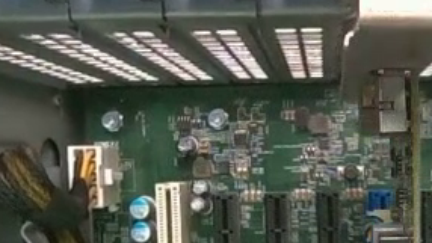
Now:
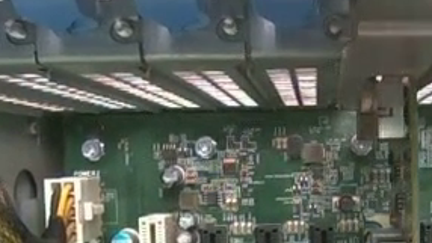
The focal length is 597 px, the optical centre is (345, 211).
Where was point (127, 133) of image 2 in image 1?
[144, 106]
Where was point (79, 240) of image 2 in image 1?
[99, 203]
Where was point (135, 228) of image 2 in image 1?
[151, 195]
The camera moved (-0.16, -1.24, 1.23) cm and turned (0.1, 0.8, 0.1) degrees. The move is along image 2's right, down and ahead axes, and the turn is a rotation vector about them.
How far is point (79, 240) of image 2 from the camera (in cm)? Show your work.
Same point in image 1: (99, 203)
Lens distortion: small
With the camera's turn undone = (99, 203) rotated by (-0.1, -0.8, -0.1) degrees = (89, 204)
Shift in y = 204 - 240 = -36 px
Pixels from centre = 204 - 211 = -7 px
Depth = (focal length × move down - pixels from centre × move ahead) / shift = (597 × (-1.24) - (-7) × 1.23) / (-36) = (-740.28 - (-8.61)) / (-36) = -731.67 / (-36) = 20.3 cm
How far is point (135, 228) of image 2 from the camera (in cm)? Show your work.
Same point in image 1: (151, 195)
Lens distortion: small
With the camera's turn undone = (151, 195) rotated by (-0.1, -0.8, -0.1) degrees = (142, 196)
Shift in y = 196 - 228 = -32 px
Pixels from centre = 196 - 211 = -15 px
Depth = (focal length × move down - pixels from centre × move ahead) / shift = (597 × (-1.24) - (-15) × 1.23) / (-32) = (-740.28 - (-18.45)) / (-32) = -721.83 / (-32) = 22.6 cm
